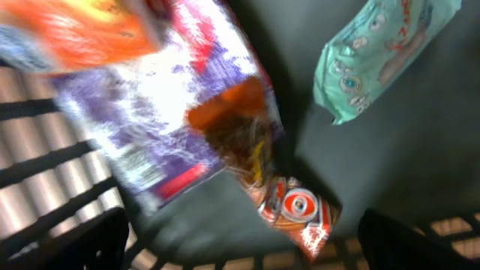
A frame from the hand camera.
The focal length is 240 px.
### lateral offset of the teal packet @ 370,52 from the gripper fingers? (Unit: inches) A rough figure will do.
3 in to the right

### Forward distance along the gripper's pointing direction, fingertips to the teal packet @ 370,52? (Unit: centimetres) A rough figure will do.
around 10 cm

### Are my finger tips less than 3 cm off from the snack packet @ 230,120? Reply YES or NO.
NO

